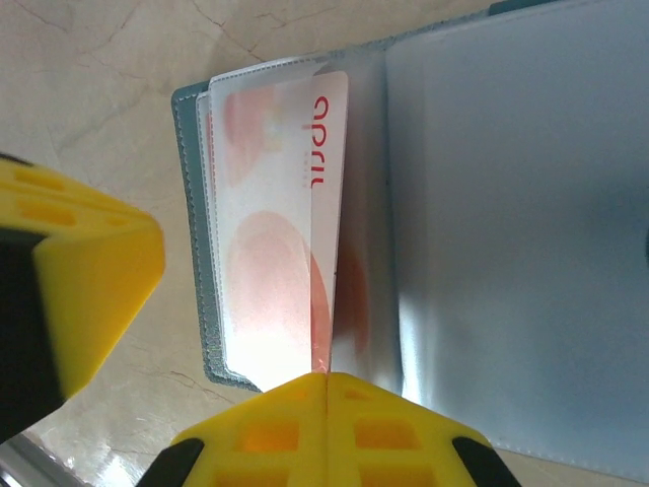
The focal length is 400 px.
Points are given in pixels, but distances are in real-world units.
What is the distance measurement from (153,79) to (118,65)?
0.068 ft

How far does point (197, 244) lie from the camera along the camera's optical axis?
5.68 inches

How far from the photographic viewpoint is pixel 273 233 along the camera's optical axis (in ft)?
0.33

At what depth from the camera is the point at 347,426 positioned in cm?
6.7

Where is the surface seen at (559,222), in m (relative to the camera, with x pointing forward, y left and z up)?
(0.083, -0.050, 0.005)

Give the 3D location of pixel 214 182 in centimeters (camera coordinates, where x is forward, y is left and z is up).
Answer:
(12.3, 3.3, 1.9)

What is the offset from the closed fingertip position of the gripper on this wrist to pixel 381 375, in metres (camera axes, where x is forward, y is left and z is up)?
(0.006, -0.014, 0.002)

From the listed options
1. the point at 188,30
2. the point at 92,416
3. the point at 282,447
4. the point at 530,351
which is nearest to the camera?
the point at 282,447

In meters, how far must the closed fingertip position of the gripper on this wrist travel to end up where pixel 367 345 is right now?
0.02

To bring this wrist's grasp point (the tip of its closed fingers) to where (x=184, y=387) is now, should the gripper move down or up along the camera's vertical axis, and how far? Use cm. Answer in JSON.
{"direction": "down", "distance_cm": 2.3}

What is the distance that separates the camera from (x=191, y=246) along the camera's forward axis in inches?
5.80

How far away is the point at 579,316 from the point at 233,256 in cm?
8.6

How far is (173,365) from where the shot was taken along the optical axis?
16.2 cm

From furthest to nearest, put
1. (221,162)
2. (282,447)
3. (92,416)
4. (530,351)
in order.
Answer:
1. (92,416)
2. (221,162)
3. (530,351)
4. (282,447)

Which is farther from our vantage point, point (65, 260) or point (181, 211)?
point (181, 211)

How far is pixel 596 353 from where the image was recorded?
8.3 centimetres

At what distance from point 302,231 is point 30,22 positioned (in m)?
0.18

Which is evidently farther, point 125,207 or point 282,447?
point 125,207

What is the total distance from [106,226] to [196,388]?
9.5 centimetres

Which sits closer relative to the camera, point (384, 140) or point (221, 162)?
point (384, 140)

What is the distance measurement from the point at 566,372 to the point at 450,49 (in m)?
0.08

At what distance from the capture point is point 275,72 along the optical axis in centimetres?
9.7

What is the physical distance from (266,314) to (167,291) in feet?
0.23

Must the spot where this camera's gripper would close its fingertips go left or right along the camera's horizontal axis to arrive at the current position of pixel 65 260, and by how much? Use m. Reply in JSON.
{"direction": "left", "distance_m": 0.047}

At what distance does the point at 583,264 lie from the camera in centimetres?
8.2

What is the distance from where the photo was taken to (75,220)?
82 mm

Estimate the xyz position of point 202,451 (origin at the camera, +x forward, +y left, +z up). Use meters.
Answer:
(0.060, 0.018, -0.031)
